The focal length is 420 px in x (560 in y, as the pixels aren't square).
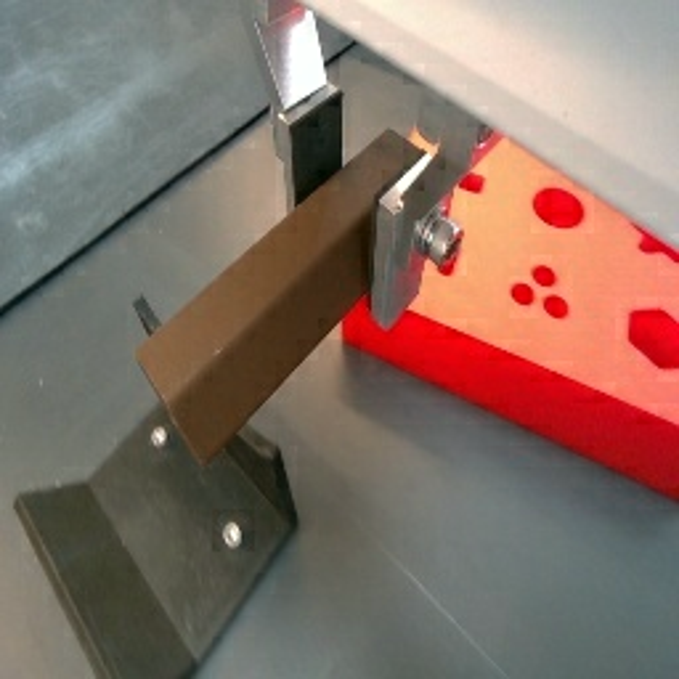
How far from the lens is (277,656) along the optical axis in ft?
0.716

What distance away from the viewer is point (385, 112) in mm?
463

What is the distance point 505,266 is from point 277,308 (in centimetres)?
20.2

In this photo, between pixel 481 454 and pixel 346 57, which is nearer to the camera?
pixel 481 454

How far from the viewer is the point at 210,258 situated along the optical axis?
14.47 inches

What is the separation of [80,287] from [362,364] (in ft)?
0.833

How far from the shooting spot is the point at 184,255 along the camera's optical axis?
37.2 cm

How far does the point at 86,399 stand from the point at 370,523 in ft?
0.715

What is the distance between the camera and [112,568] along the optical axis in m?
0.228

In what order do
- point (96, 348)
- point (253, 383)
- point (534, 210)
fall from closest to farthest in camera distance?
point (253, 383)
point (534, 210)
point (96, 348)

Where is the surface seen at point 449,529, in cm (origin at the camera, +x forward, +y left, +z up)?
(24.4, -7.0, -8.4)

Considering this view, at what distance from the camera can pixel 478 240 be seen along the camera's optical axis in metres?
0.286

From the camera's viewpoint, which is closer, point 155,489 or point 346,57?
point 155,489

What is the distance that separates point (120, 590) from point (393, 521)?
0.507ft

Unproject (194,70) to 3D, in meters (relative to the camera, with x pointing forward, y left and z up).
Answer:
(0.438, 0.146, 0.216)

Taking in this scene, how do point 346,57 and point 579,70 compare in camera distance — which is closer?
point 579,70

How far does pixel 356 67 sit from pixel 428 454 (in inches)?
15.76

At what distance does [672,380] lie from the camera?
22.5cm

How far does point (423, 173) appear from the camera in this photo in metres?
0.114

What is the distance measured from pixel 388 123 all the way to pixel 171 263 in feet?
0.839

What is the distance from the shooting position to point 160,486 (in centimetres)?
26.0

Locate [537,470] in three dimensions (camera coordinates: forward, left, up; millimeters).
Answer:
(257, -128, -62)

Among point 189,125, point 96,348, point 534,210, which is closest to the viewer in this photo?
point 534,210
